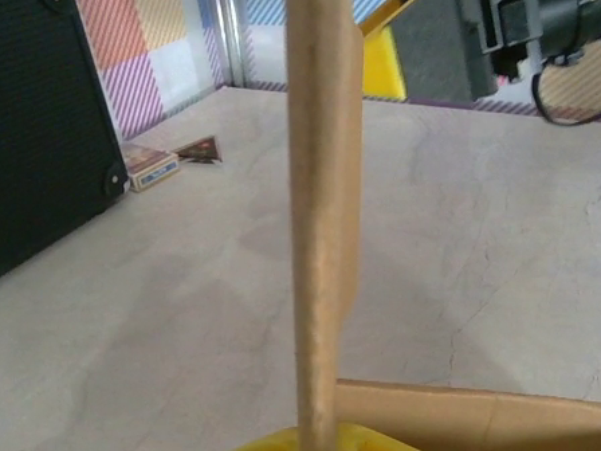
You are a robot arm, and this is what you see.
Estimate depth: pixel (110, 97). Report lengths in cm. That's 68.1 cm.
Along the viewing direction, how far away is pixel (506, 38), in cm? The camera is 25.4 cm from pixel (506, 38).
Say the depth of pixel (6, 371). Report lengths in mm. Maybe 344 mm.
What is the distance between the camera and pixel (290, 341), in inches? Looks like 13.6 in.
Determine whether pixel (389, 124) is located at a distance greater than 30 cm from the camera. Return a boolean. true
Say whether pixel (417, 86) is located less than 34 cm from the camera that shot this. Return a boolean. true
